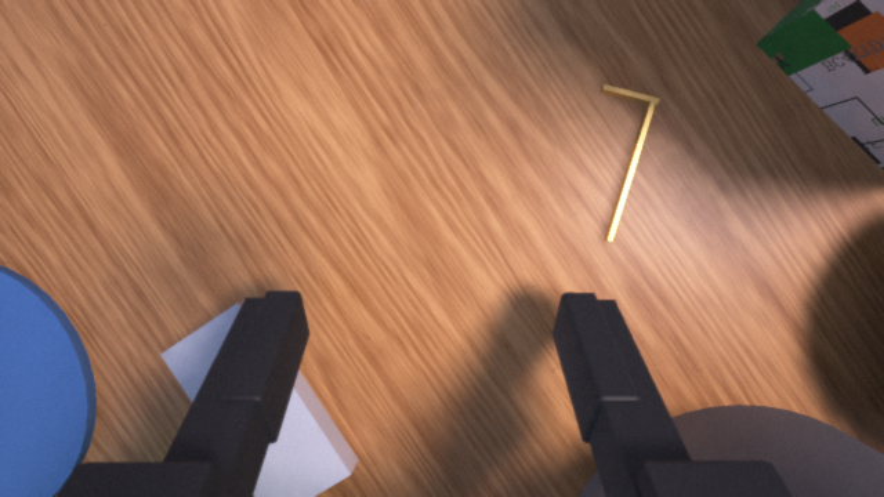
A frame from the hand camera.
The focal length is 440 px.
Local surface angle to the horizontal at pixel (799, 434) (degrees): 90°
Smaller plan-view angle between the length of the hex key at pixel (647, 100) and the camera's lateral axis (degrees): 74°
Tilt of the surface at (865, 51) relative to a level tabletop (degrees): 90°
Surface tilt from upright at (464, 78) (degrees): 90°
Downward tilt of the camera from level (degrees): 84°
